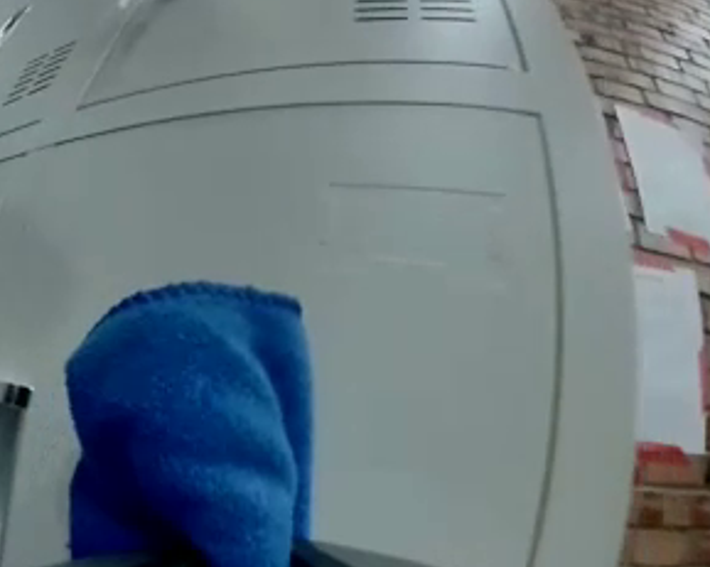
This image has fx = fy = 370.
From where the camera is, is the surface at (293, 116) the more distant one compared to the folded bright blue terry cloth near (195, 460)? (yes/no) yes
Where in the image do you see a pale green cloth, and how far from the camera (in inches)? pale green cloth not visible
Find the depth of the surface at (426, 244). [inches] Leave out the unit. 5.3
